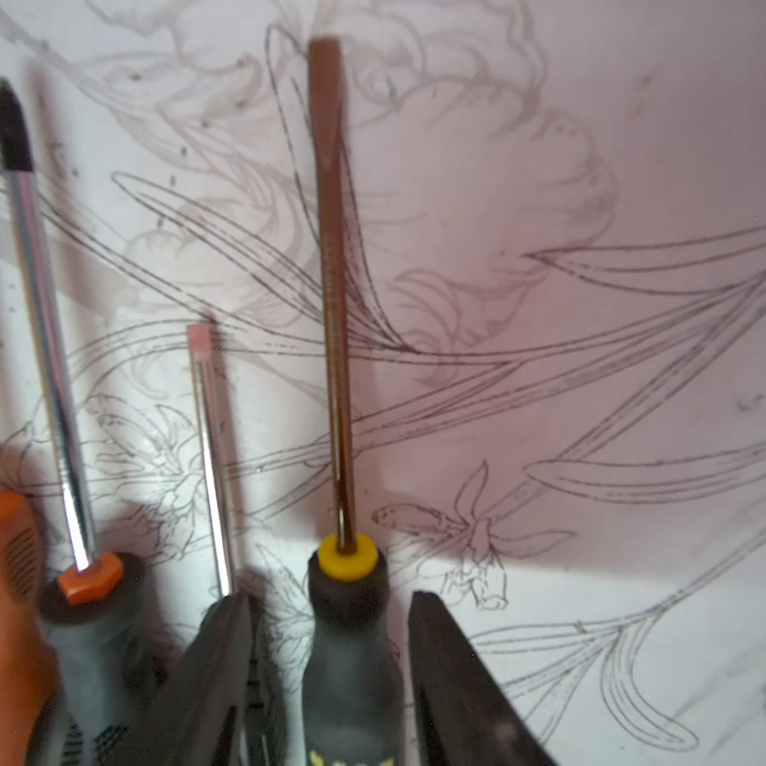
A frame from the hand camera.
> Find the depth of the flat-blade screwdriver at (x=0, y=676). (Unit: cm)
11.1 centimeters.
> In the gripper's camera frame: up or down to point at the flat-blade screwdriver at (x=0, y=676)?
Down.
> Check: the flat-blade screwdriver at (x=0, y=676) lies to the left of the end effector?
Yes.
